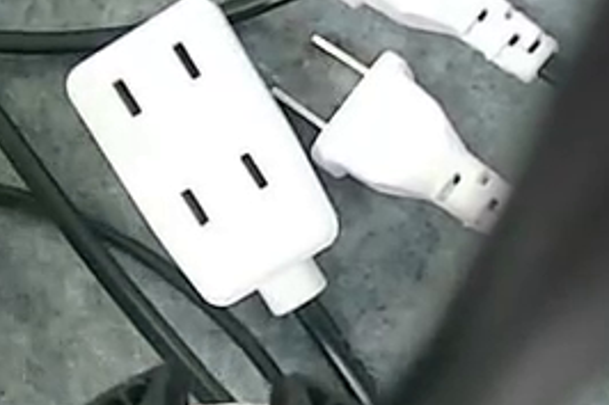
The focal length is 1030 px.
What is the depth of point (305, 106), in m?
0.198
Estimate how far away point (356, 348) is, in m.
0.195
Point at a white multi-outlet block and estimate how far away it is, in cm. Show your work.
Pixel: (175, 101)
Edge pixels: (130, 30), (295, 305)
Size in the image = sqrt((295 - 130)^2 + (305 - 30)^2) = 321 px
True size: about 5.6 cm
Depth = focal length * true size / size in the image = 1030 * 5.6 / 321 = 18.0 cm
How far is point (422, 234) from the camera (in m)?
0.194
